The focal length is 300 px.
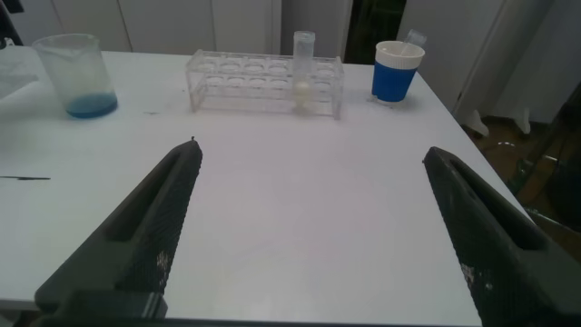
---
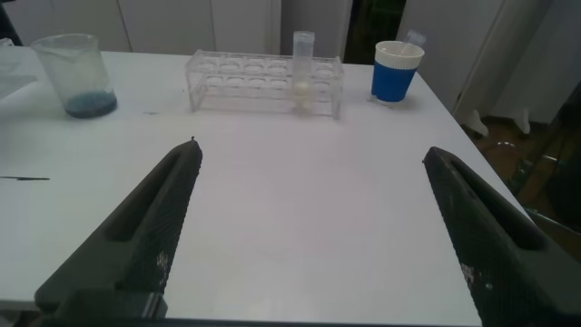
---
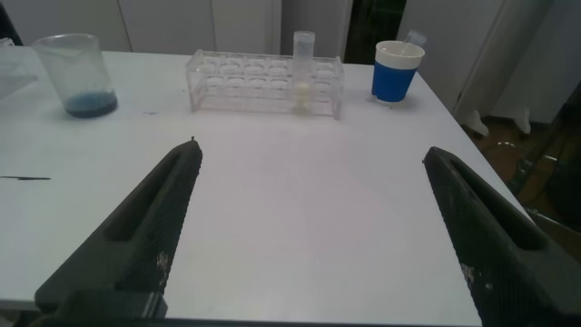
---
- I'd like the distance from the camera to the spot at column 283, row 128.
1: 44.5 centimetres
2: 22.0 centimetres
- 1
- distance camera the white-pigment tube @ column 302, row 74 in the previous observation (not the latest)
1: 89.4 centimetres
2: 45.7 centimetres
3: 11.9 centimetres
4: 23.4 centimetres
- 2
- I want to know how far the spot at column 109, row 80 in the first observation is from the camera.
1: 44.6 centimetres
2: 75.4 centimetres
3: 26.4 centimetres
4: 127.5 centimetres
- 1
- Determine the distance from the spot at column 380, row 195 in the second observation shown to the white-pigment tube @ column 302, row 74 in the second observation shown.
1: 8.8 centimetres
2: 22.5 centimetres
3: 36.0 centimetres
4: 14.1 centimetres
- 2
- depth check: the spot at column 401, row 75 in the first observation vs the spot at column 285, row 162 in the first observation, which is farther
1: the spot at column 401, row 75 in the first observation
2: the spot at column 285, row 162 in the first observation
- 1
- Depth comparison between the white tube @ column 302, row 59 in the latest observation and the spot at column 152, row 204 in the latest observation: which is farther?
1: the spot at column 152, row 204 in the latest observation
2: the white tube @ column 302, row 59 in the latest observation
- 2
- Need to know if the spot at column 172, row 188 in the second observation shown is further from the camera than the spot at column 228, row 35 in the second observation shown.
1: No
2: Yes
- 1
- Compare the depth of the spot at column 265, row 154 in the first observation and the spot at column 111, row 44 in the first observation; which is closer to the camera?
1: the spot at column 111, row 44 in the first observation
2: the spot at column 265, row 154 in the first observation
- 2
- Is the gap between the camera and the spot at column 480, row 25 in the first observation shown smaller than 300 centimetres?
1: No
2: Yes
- 2
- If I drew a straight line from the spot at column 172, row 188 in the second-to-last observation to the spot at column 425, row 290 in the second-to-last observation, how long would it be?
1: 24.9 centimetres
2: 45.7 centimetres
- 1
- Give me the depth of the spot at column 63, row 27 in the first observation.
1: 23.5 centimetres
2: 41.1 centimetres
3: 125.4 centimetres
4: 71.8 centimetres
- 3
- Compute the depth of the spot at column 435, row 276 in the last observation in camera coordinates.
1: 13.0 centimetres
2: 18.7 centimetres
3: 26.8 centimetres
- 3
